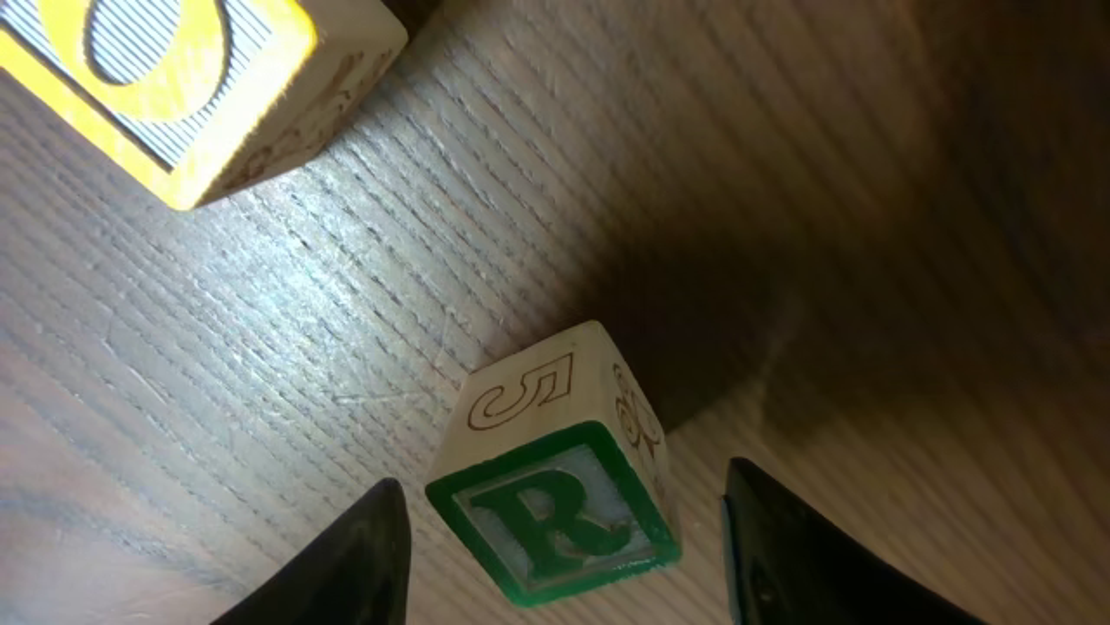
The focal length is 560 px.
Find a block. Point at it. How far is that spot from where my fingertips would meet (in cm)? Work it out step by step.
Where the fingertips would meet: at (548, 517), depth ≈ 9.5 cm
Block: at (548, 488), depth ≈ 8.2 cm
Forward = object depth - fingertip depth = 8.2 - 9.5 = -1.3 cm
Right of the fingertips ≈ 0.0 cm
Down from the fingertips ≈ -0.9 cm
Straight-line distance = √(forward² + right² + down²) = √((-1.3)² + 0.0² + (-0.9)²) = 1.6 cm
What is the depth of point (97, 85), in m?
0.06
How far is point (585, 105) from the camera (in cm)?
8.7
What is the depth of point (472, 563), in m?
0.13
